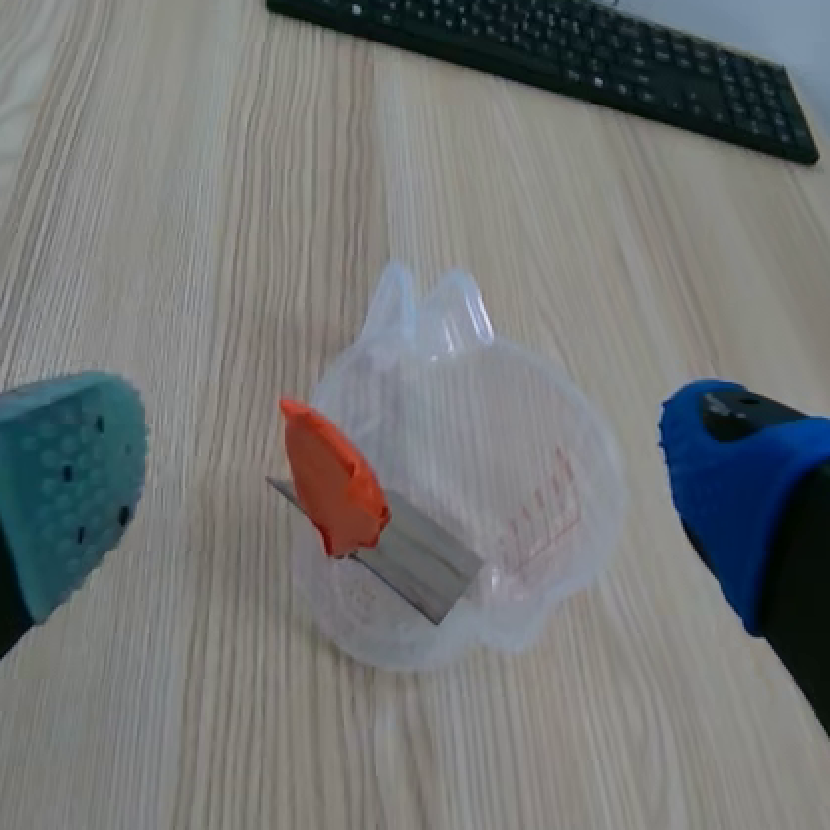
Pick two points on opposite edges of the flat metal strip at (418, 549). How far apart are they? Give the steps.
Physical size ≈ 2.9 cm
Endpoints: (389, 586), (438, 525)
Apparent size = √((438 − 389)² + (586 − 525)²) = 78 px
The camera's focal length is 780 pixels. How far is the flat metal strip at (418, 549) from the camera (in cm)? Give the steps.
Depth = focal length × physical size / apparent size = 780 × 2.9 / 78 = 29.0 cm
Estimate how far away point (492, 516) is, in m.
0.289
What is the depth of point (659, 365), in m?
0.400
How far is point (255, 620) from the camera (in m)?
0.257
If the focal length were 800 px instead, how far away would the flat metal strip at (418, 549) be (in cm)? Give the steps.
Depth = focal length × physical size / apparent size = 800 × 2.9 / 78 = 29.7 cm
